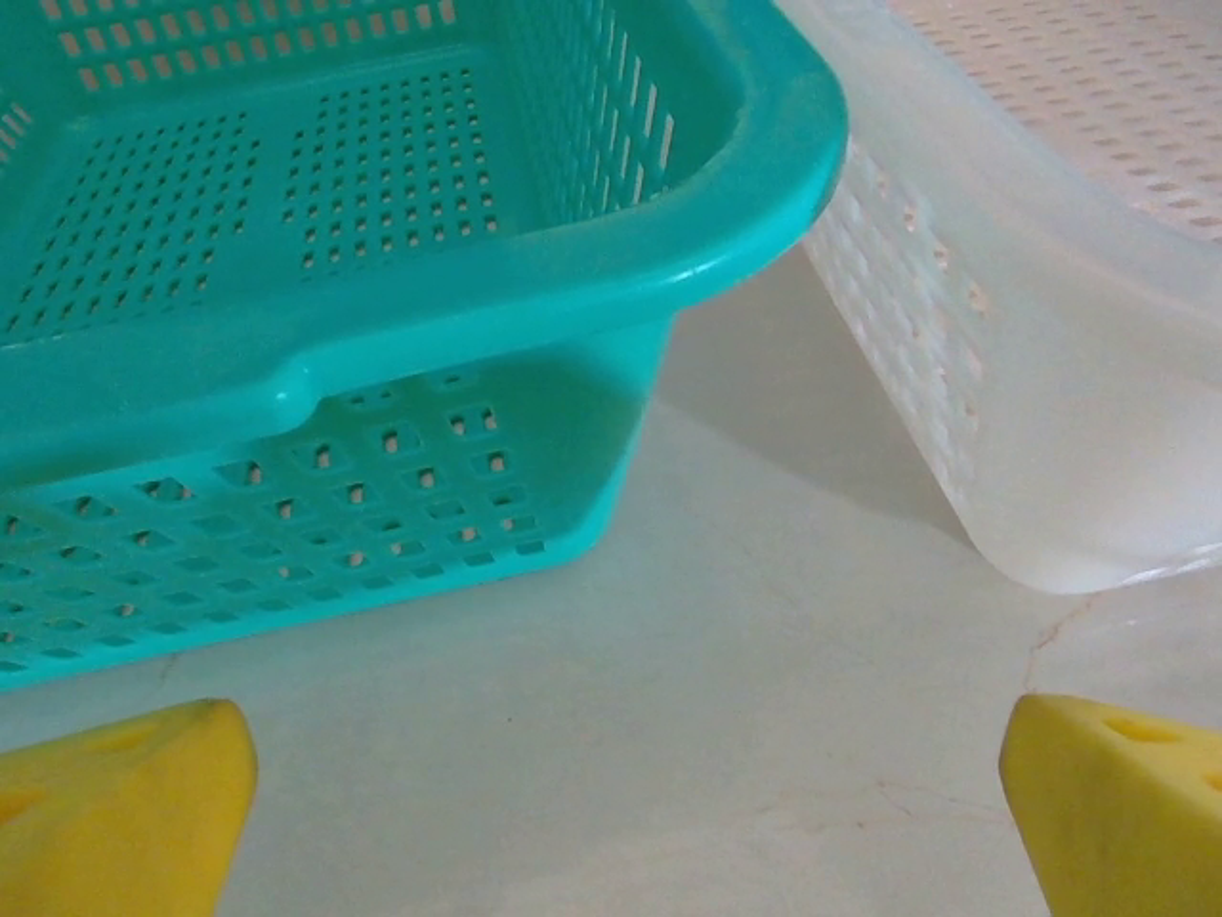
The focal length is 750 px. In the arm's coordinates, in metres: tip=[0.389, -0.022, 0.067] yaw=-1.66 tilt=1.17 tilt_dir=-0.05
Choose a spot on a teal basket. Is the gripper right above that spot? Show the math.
Teal basket: at (231, 405)
Spot straight below the gripper: (649, 846)
Gap right in the image ≈ -0.030 m
Gap up in the image ≈ 0.011 m
Image right, in the arm's axes = (cos(yaw), sin(yaw)) = (cos(-1.66), sin(-1.66)) = (-0.089, -0.996)
Image up, in the arm's axes = (-sin(yaw), cos(yaw)) = (0.996, -0.089)
Move = gap right × image right + gap up × image up = -0.030 × (-0.089, -0.996) + 0.011 × (0.996, -0.089) = (0.014, 0.029) m
Target = tip + move = (0.389, -0.022) + (0.014, 0.029) = (0.403, 0.007) m
Length of the move = √(0.014² + 0.029²) = 0.032 m
Lined up (within 0.02 m)? 0.032 ≥ 0.02, so no
